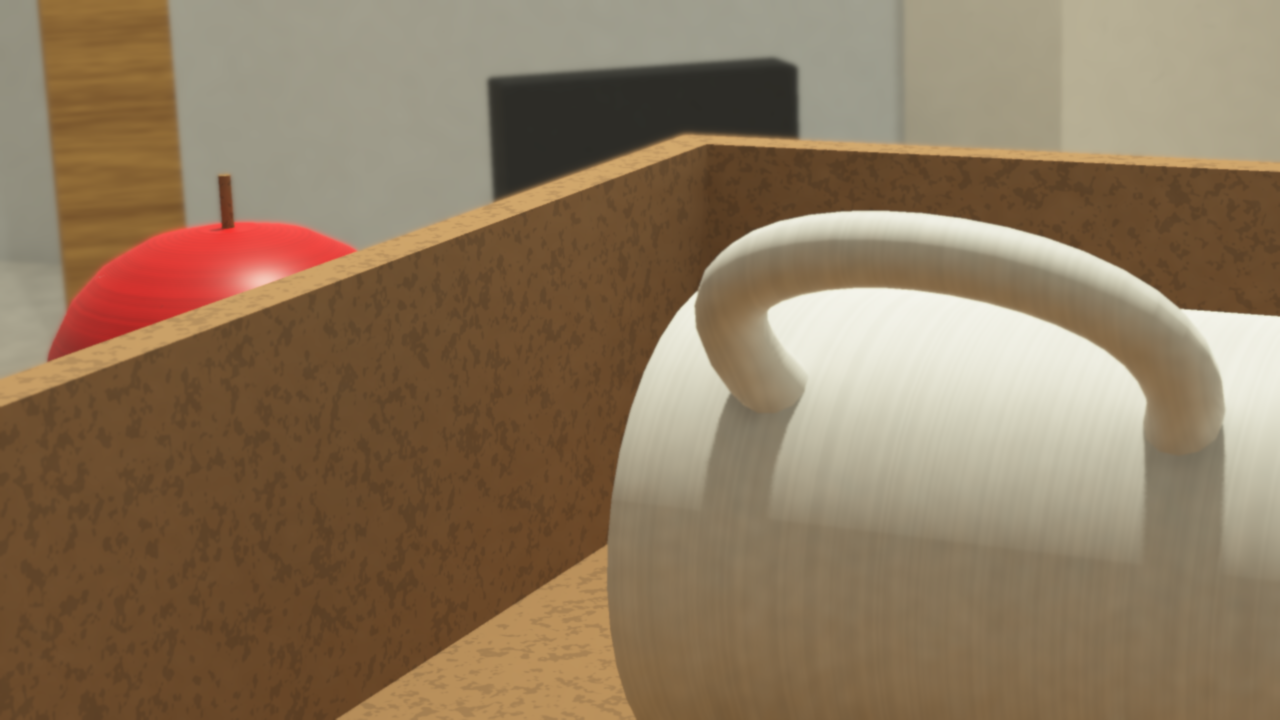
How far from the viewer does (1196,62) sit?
284.3 cm

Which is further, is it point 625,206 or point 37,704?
point 625,206

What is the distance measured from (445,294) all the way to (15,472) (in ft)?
0.362

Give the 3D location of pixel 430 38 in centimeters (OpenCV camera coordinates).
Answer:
(-34.4, -52.8, 403.0)

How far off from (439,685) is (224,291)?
0.277 feet

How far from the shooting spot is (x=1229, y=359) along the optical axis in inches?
12.80

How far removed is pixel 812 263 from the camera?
0.311 m

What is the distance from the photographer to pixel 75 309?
1.510 feet

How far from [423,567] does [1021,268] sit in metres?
0.158

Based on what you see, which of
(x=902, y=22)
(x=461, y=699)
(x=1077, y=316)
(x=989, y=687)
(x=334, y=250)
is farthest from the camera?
(x=902, y=22)

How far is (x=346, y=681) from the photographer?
0.406m

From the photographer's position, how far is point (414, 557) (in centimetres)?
42.2

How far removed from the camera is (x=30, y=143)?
439.6cm

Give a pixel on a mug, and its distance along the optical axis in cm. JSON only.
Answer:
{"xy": [946, 488], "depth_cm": 32.7}

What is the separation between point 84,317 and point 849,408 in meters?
0.177

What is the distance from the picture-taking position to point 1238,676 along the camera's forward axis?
308 mm

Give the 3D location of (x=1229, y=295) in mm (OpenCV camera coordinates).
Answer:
(113, -12, 469)

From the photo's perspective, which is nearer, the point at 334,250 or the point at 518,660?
the point at 518,660
